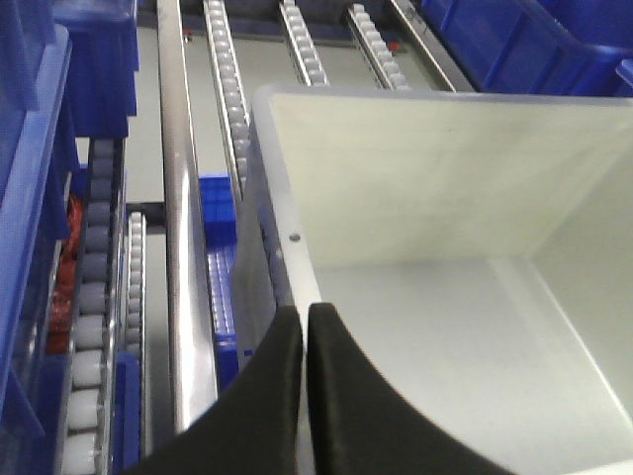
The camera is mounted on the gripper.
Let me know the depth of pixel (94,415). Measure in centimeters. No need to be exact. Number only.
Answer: 41
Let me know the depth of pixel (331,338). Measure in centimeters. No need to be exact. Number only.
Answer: 10
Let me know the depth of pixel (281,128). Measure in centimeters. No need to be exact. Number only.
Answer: 38
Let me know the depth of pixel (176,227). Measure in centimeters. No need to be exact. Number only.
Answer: 50
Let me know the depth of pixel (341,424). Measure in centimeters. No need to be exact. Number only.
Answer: 7
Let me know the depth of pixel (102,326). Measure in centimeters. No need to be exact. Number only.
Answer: 47
